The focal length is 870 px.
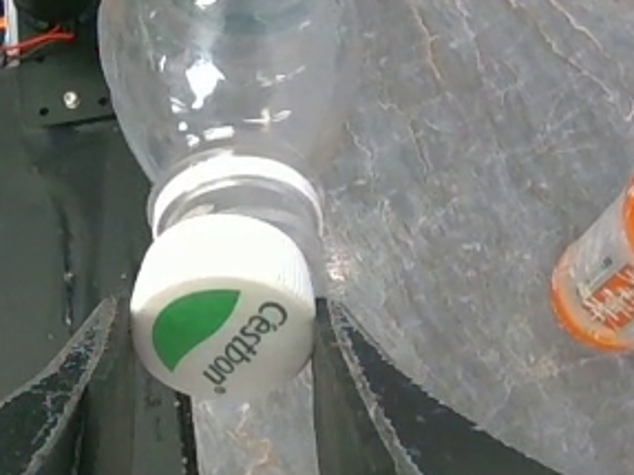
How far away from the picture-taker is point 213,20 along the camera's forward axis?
169 mm

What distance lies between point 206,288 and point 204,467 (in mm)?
386

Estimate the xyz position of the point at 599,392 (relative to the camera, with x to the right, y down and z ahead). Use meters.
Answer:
(0.157, 0.086, 0.502)

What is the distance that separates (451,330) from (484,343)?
0.066 feet

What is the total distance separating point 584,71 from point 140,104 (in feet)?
1.47

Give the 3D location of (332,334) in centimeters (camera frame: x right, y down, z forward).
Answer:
(0.2, 1.4, 12.7)

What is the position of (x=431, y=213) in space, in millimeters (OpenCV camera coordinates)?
(69, -15, 535)

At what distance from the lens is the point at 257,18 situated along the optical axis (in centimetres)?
17.1

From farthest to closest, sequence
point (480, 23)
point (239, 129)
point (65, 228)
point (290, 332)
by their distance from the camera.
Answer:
point (480, 23)
point (65, 228)
point (239, 129)
point (290, 332)

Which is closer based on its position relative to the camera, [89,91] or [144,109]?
[144,109]

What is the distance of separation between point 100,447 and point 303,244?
6.8 cm

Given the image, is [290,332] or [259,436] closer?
[290,332]

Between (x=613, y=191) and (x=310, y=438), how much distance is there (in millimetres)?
234

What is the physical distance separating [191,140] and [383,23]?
1.436 ft

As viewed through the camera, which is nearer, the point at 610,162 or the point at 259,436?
the point at 259,436

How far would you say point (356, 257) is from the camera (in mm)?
528

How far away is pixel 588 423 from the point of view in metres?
0.50

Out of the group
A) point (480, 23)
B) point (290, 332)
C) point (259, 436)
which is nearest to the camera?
point (290, 332)

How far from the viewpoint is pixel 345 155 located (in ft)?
1.79

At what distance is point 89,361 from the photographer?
4.42 inches

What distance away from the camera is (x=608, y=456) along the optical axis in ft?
1.62

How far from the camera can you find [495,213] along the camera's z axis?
0.53 m

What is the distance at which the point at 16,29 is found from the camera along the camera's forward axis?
573 millimetres
